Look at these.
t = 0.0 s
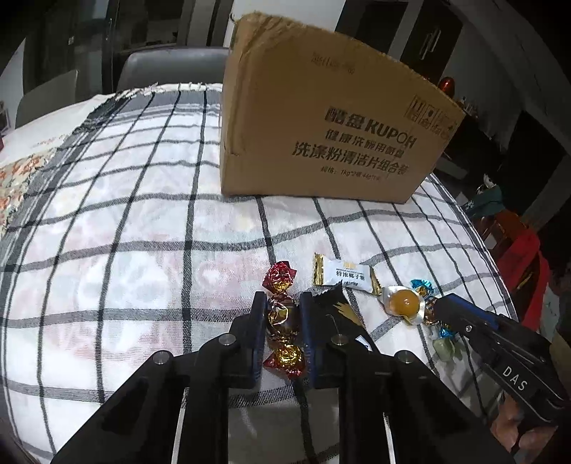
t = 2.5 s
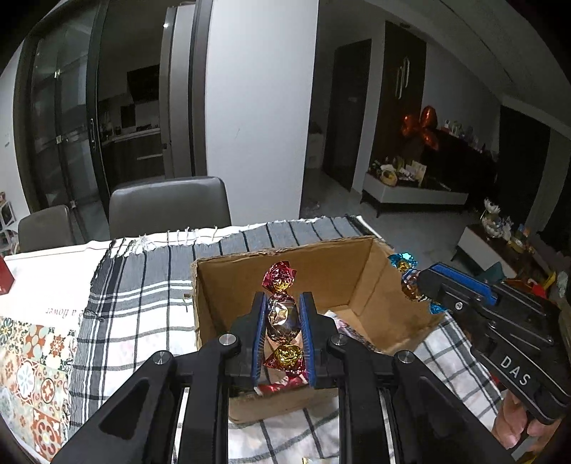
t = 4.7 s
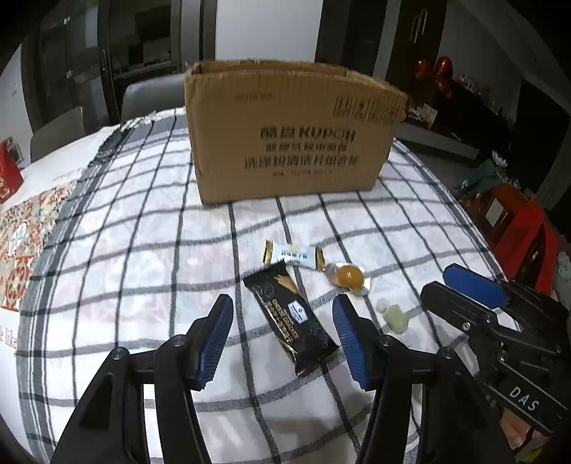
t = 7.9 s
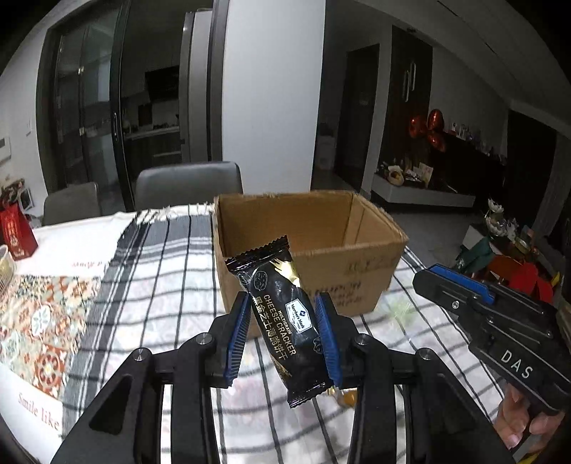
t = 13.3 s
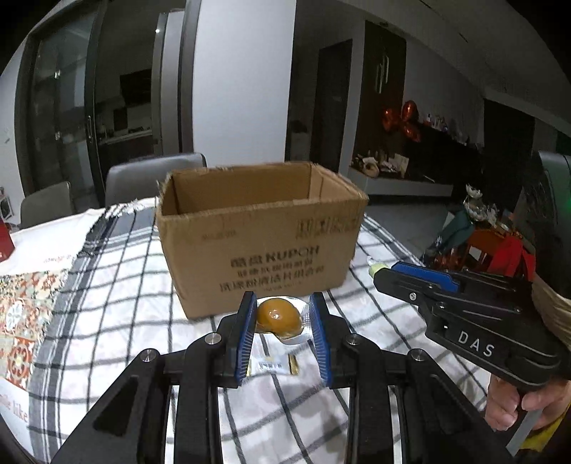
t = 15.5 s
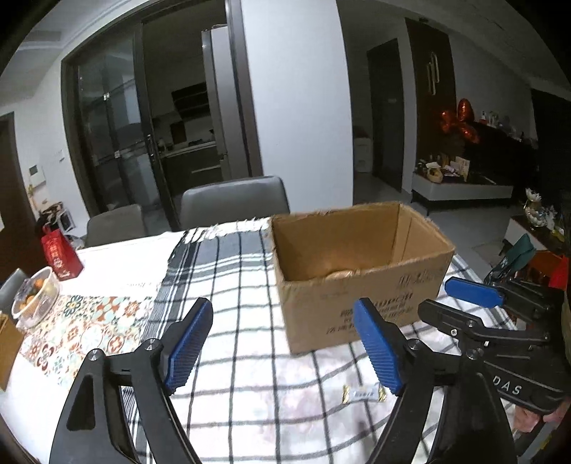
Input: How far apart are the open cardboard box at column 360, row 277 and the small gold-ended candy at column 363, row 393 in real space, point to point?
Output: 6.3 inches
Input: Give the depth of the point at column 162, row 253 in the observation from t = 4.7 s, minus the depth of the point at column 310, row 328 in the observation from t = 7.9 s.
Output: 3.5 inches
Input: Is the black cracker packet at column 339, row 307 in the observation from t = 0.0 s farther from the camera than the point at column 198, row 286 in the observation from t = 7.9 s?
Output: no
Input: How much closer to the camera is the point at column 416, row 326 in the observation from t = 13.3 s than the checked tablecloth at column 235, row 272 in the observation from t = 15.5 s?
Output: 8.3 inches
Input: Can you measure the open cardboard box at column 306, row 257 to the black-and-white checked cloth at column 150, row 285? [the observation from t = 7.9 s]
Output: 12.2 inches
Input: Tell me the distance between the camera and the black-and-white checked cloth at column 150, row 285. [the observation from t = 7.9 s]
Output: 13.8 inches
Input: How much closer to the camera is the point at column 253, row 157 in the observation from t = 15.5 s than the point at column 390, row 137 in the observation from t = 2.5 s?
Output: 30.8 inches
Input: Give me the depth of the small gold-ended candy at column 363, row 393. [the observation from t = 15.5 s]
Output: 8.6 inches
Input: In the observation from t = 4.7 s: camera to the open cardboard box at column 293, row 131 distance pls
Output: 7.7 inches
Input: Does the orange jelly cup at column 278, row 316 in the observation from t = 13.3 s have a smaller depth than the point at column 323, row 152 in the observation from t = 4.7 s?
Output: yes
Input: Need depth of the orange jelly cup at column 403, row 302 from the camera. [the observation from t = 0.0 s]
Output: 5.8 inches
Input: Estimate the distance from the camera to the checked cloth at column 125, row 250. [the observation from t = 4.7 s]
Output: 7.8 inches
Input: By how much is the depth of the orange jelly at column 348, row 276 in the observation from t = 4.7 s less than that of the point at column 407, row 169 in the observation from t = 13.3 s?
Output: 86.9 inches
